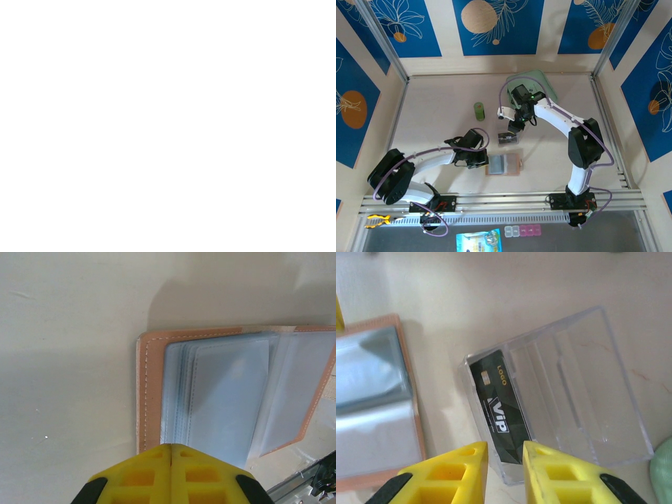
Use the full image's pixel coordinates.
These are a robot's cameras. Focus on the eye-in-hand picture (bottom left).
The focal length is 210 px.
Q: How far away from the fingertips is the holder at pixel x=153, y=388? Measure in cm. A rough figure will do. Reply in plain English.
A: approx 3 centimetres
